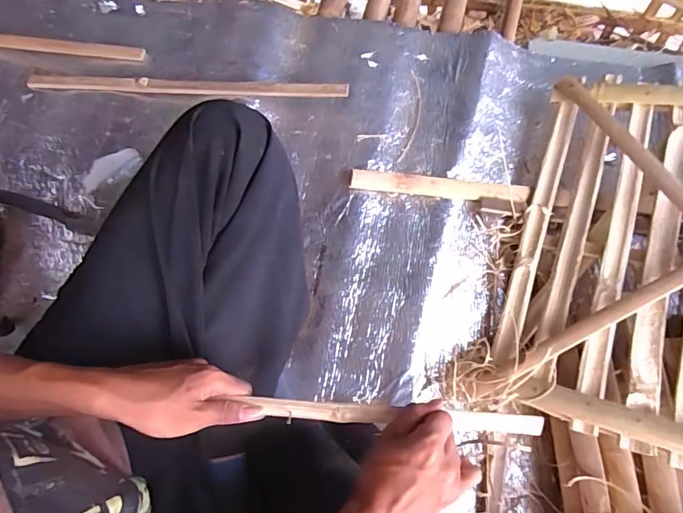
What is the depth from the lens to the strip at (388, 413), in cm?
43.2
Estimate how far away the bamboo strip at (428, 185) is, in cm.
64.2
